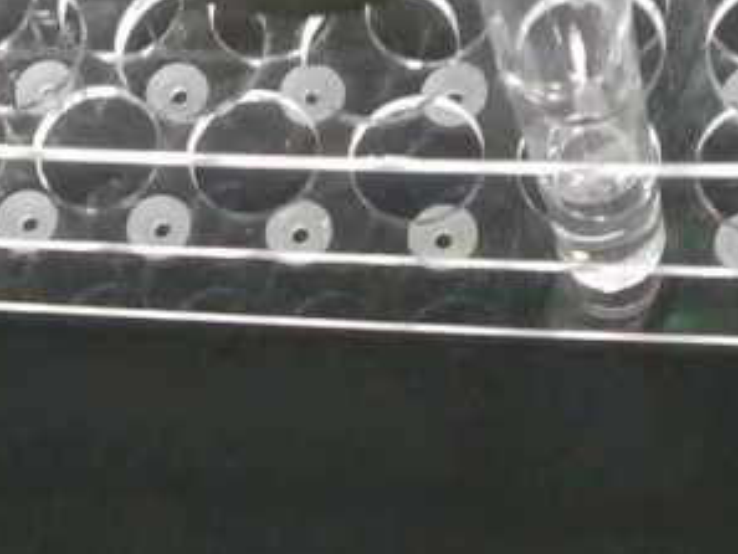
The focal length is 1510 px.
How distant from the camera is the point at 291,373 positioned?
0.816ft

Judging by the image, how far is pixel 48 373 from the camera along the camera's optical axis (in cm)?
25.4

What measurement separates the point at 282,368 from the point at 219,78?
52mm

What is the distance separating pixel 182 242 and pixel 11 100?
0.136 feet

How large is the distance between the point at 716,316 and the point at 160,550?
95 mm

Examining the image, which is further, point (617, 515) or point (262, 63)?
point (262, 63)

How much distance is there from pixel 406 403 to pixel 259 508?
0.029 m

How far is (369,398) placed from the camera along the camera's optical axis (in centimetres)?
24.6

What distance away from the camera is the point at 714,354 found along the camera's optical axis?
24.2cm

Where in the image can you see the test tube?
[582,95]

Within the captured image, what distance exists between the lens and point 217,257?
0.255 metres

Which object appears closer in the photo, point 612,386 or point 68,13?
point 612,386

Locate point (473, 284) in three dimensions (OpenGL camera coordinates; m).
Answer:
(0.017, -0.001, -0.249)

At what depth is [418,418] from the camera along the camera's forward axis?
0.800ft

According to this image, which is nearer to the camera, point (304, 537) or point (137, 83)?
point (304, 537)

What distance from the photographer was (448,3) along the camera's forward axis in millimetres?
260

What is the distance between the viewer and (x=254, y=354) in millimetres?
251

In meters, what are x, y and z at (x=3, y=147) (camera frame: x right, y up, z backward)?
(-0.064, 0.023, -0.264)
